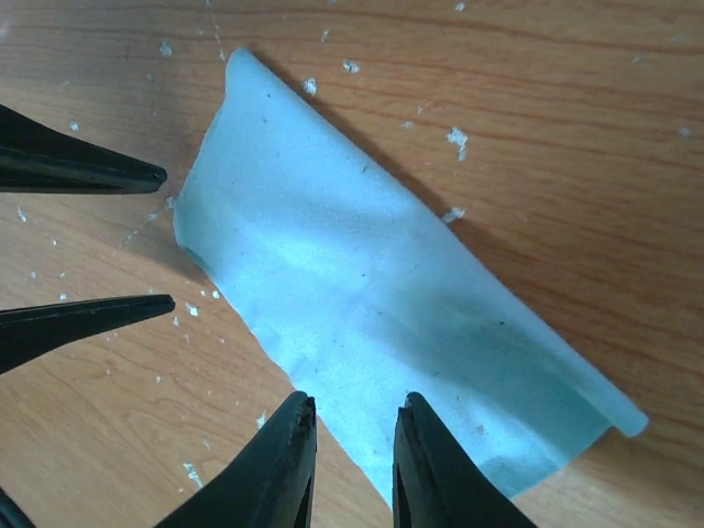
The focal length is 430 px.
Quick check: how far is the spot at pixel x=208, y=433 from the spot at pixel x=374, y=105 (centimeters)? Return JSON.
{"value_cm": 14}
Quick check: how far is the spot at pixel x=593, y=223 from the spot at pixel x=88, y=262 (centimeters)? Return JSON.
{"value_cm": 20}
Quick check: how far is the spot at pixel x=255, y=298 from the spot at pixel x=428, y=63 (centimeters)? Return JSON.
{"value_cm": 9}
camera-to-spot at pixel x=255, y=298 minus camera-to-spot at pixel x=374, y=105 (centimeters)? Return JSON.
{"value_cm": 3}
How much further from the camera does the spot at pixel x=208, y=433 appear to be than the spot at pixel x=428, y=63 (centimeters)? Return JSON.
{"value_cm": 7}
